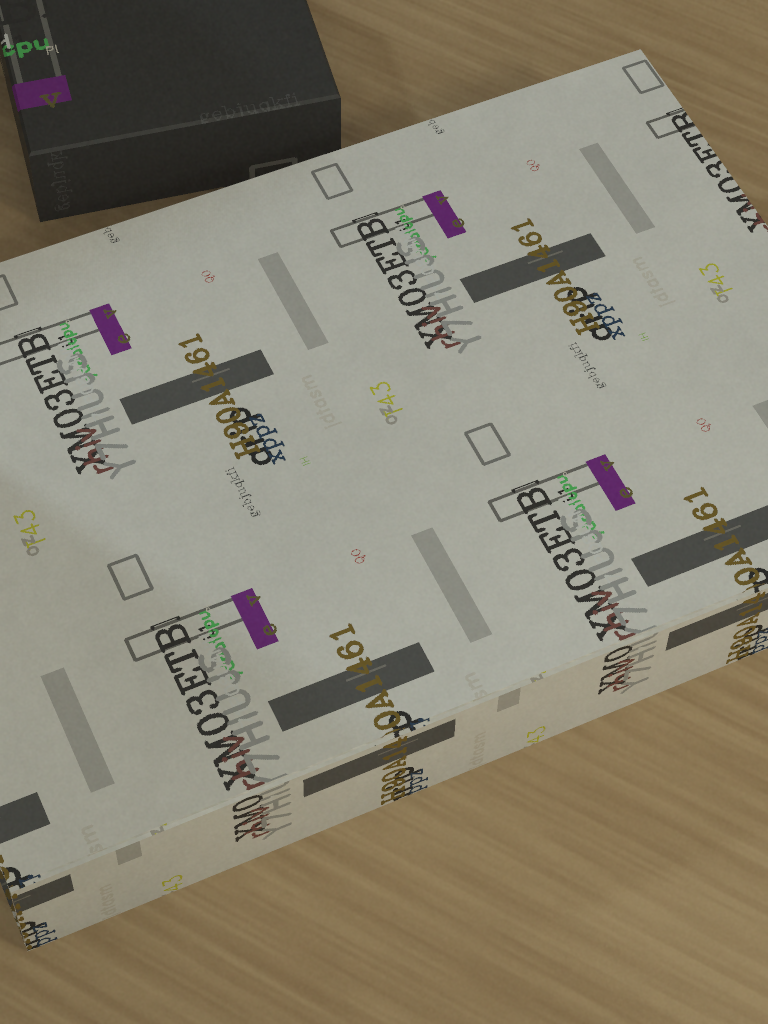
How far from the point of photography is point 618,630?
52.1 centimetres

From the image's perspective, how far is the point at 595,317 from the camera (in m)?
0.571

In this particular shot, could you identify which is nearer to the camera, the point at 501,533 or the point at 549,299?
the point at 501,533

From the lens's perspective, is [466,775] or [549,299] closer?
[466,775]

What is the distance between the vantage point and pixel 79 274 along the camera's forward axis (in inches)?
22.70

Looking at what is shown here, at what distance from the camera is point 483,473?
545mm

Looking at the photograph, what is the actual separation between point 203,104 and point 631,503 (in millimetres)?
167

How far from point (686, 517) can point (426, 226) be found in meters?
0.106

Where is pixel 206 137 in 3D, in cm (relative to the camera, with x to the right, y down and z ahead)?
(-4.7, -10.0, 61.7)

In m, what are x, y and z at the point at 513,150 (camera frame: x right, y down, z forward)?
(0.034, -0.094, 0.601)

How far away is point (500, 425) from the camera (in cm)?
55.3

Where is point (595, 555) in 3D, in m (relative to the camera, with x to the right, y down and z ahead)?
(0.049, 0.010, 0.532)

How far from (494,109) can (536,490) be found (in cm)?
12.1

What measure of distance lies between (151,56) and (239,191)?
0.190ft

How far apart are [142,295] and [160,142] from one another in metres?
0.060

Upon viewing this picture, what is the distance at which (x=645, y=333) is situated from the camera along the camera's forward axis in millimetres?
568

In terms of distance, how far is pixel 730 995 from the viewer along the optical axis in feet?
1.665

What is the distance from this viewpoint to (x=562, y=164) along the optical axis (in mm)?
599

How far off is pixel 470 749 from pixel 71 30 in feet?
0.772

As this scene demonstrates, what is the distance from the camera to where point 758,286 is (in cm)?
57.7

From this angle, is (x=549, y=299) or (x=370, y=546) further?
(x=549, y=299)
